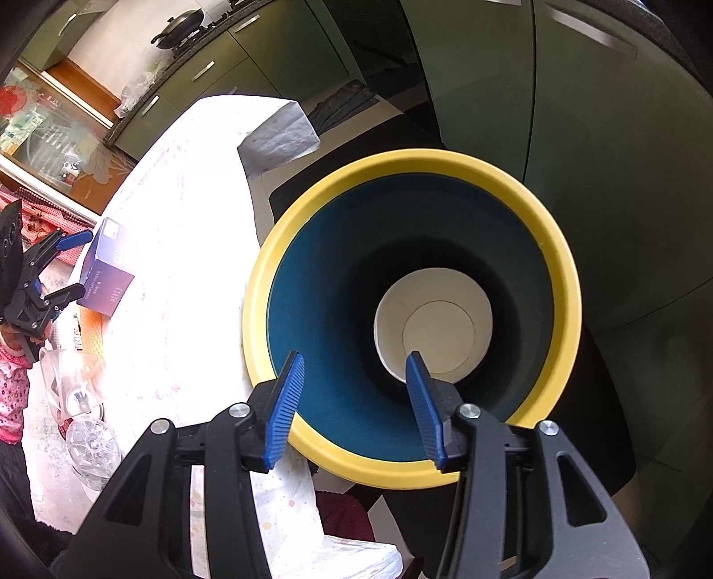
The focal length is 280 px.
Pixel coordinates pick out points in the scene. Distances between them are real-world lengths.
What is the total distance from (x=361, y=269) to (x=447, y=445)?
0.223m

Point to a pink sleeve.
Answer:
[11,401]

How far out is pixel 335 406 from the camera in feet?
0.676

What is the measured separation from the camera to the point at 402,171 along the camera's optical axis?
201 mm

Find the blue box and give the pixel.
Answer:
[105,272]

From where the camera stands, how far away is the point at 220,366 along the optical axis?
0.542 feet

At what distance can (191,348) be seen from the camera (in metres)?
0.163

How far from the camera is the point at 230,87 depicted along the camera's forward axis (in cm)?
102.3

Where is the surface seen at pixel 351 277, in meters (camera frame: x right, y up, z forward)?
(-0.003, 0.014, 0.274)

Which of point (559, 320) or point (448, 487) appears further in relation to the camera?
point (448, 487)

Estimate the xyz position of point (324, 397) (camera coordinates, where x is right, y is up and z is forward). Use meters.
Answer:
(-0.024, -0.085, 0.208)

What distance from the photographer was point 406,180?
205 millimetres

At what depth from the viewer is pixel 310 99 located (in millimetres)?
1278

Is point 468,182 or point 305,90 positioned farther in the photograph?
point 305,90

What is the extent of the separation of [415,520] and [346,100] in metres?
1.895

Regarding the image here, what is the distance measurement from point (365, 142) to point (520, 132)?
2.661 feet

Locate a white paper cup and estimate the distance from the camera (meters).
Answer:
(435, 330), 0.296 meters

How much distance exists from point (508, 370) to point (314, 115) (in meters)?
1.592

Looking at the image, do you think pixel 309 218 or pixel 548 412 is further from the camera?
pixel 309 218

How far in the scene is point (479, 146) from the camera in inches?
25.04
